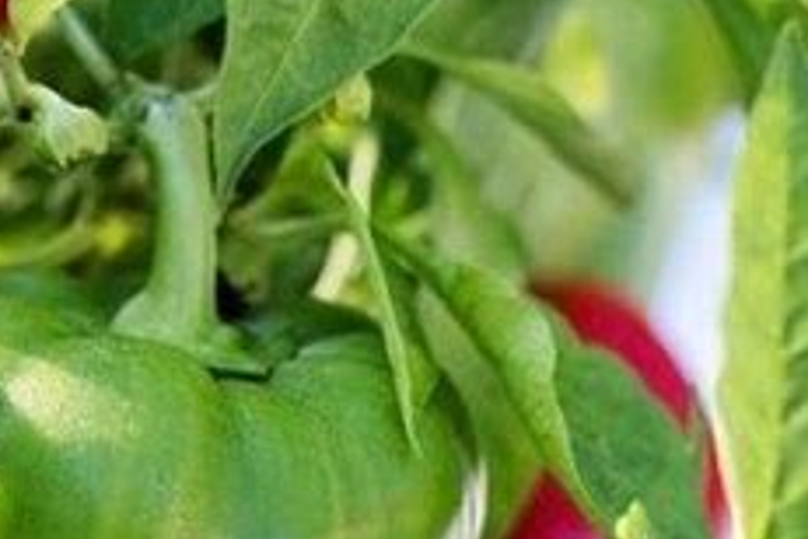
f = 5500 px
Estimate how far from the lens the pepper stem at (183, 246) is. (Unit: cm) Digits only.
65.6
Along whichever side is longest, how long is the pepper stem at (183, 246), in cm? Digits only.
3.3
